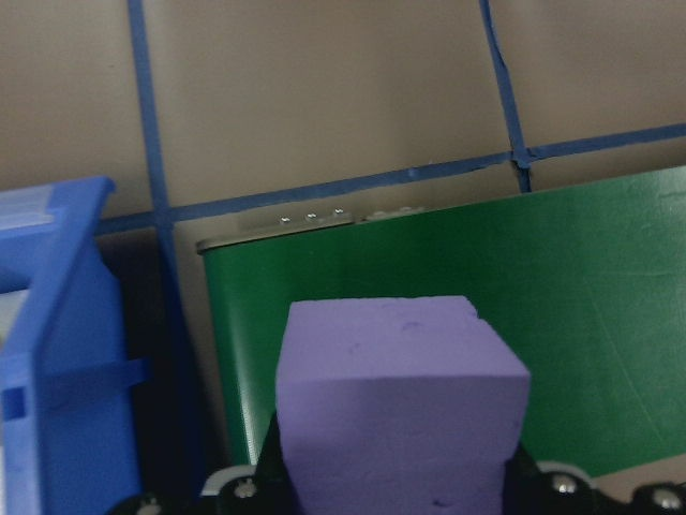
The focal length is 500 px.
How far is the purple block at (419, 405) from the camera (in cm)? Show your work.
Physical span ≈ 5.7 cm
Edge pixels: (278, 405), (525, 405)
Span in pixels = 525 − 278 = 247 px
Depth = focal length × physical span ÷ span in pixels = 500 × 5.7 ÷ 247 = 11.5 cm
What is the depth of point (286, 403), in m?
0.12
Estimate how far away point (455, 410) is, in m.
0.11
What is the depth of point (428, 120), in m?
0.34
